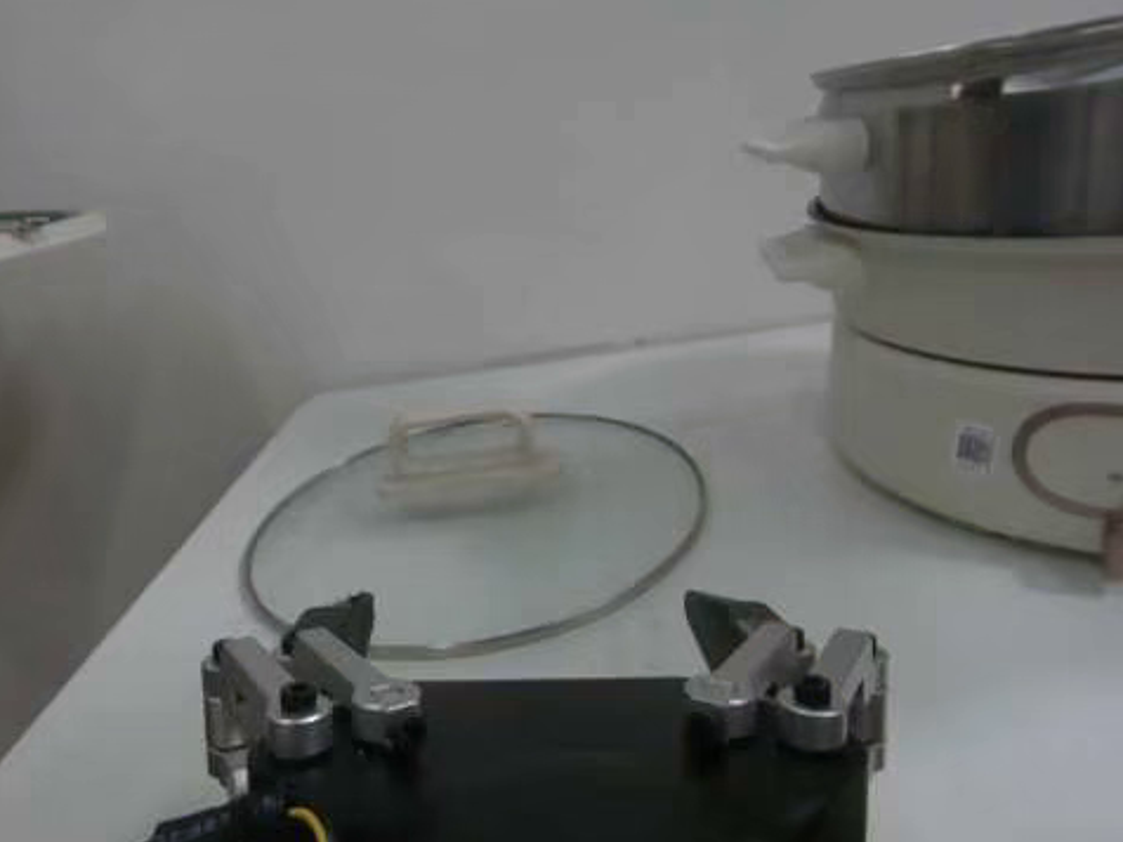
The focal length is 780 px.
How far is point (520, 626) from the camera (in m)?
0.38
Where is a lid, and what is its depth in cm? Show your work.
Pixel: (508, 522)
Opposite edges: (247, 554), (703, 516)
Apparent span = sqrt((703 - 247)**2 + (554 - 516)**2) = 458 px
Real span ~ 28.2 cm
Distance from the camera = focal length * real span / apparent span = 780 * 28.2 / 458 = 48.0 cm
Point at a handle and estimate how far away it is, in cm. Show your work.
Pixel: (822, 147)
Opposite edges: (741, 147), (869, 147)
Apparent span = 869 - 741 = 128 px
Real span ~ 6.2 cm
Distance from the camera = focal length * real span / apparent span = 780 * 6.2 / 128 = 37.8 cm
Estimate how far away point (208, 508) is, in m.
0.87
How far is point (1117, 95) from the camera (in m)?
0.27
